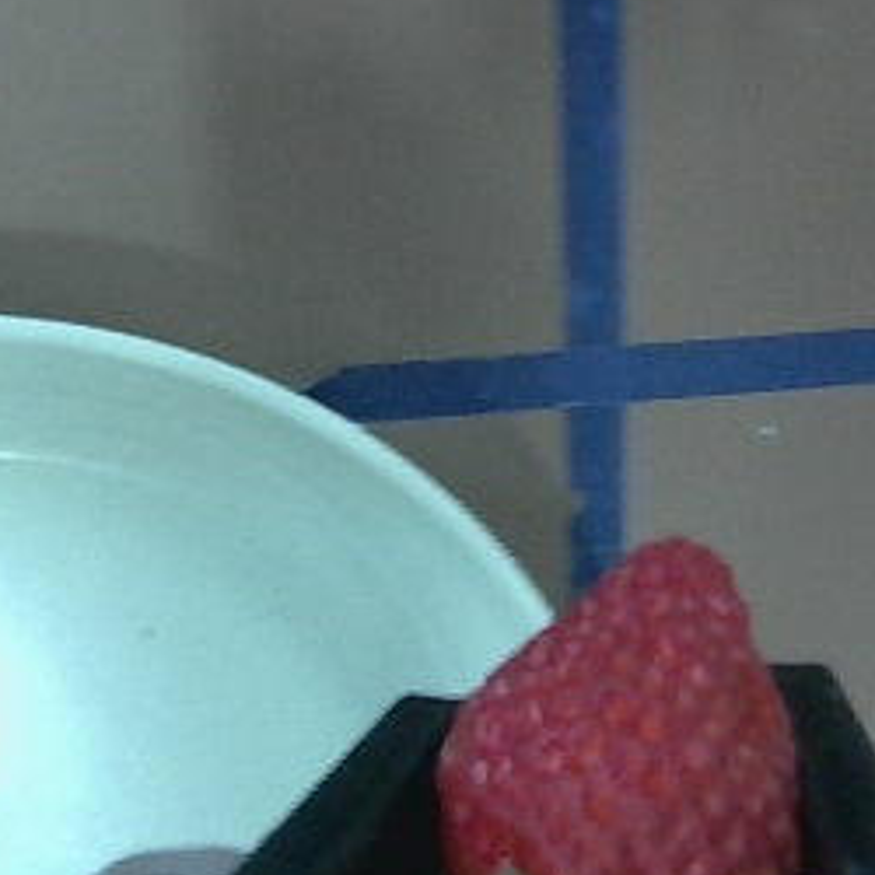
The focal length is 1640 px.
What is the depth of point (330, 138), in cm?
23.8
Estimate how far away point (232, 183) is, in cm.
23.8
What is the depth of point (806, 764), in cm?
13.5
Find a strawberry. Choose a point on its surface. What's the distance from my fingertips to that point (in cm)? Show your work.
Where the fingertips would meet: pixel (605, 755), depth ≈ 15.9 cm
Strawberry: pixel (617, 775), depth ≈ 13.1 cm
Forward = object depth − fingertip depth = 13.1 − 15.9 = -2.8 cm
Right of the fingertips ≈ -0.1 cm
Down from the fingertips ≈ -0.5 cm
Total distance = √(forward² + right² + down²) = √((-2.8)² + (-0.1)² + (-0.5)²) = 2.8 cm
